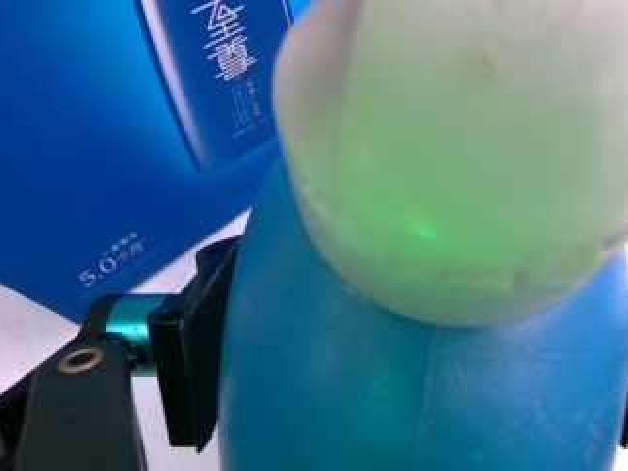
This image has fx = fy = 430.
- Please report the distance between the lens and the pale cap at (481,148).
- Approx. 2.6 in
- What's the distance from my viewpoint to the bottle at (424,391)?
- Approx. 2.3 in
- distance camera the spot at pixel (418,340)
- Approx. 2.4 in
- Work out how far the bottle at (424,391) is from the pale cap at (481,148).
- Approx. 1.5 in
